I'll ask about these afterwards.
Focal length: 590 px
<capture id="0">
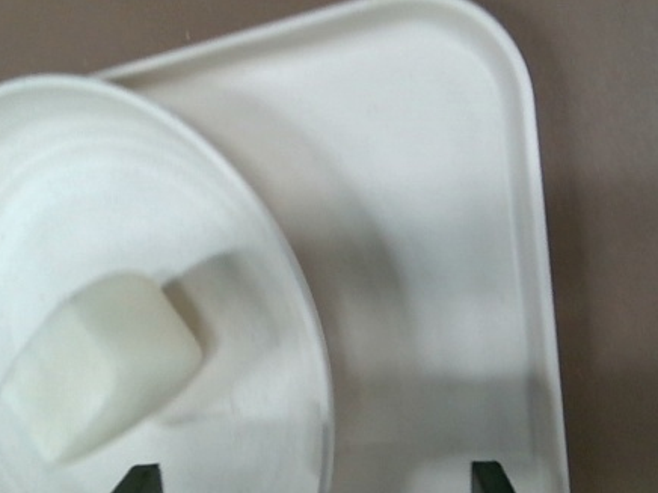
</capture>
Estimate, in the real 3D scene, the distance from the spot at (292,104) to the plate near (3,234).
13.2cm.

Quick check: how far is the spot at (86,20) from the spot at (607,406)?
21.7cm.

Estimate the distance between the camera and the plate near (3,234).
23.2cm.

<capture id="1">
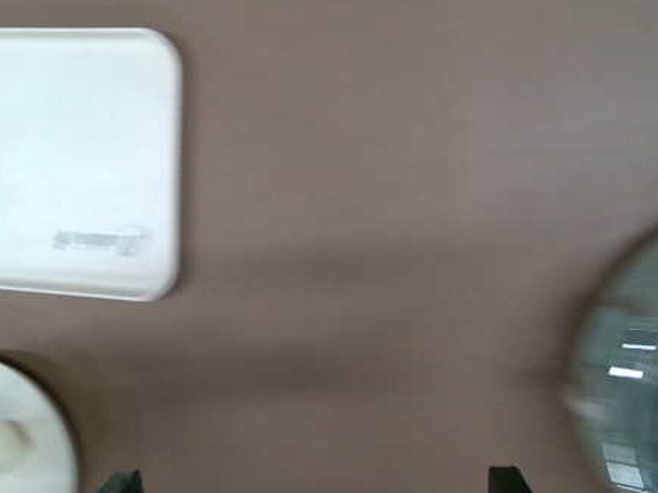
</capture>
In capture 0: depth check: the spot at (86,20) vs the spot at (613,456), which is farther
The spot at (86,20).

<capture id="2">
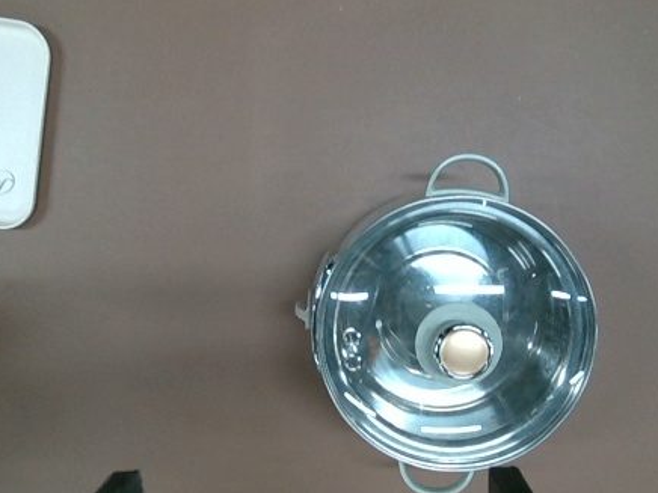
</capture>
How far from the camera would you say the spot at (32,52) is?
63.7cm.

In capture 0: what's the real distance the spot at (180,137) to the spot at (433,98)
8.6cm.

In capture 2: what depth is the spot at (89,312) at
65.6cm.

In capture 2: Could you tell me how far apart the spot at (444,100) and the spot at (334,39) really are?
13.2cm.

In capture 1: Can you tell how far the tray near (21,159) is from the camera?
50.9cm.

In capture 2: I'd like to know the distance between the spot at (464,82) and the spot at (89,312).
47.7cm.

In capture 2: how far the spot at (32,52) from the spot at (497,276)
54.2cm.

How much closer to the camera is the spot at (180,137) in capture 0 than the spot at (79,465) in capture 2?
46.9cm.

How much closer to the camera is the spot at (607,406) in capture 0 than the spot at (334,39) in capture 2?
46.3cm.

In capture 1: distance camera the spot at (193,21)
47.2cm.

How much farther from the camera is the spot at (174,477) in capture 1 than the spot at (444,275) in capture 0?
34.5cm.

